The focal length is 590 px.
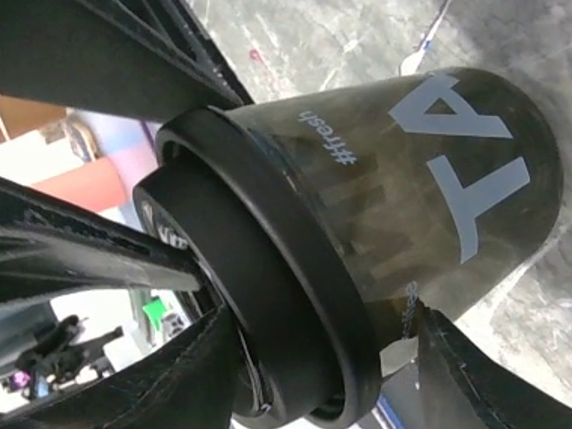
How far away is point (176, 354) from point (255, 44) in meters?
0.234

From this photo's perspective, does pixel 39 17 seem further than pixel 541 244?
No

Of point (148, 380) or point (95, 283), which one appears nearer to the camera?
point (148, 380)

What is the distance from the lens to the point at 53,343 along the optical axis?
230.0 centimetres

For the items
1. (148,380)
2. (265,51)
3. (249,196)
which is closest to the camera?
(148,380)

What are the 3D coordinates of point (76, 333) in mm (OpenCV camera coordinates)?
(-792, 454, 2315)

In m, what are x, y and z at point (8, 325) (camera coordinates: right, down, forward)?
(-1.044, 0.424, 2.326)

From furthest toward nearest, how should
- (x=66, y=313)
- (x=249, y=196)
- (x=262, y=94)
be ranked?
(x=66, y=313)
(x=262, y=94)
(x=249, y=196)

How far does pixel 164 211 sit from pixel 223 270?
0.066 feet

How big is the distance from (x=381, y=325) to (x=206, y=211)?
45 mm

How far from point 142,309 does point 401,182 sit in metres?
0.868

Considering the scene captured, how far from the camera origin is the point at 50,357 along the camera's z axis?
7.393 feet

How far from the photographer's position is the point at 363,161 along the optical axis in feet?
0.432

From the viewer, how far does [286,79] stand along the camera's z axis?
0.986 feet

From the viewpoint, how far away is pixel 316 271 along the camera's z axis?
11.8cm

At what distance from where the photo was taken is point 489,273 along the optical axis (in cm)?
15.6

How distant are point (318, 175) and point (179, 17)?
0.963 feet

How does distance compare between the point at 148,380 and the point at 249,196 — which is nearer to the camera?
the point at 148,380

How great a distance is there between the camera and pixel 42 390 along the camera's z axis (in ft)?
7.283

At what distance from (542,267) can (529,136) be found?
55 mm

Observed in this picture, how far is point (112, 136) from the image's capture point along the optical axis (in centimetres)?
71.1

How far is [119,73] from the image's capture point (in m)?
0.162

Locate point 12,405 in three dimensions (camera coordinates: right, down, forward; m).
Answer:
(-1.078, 0.761, 2.417)
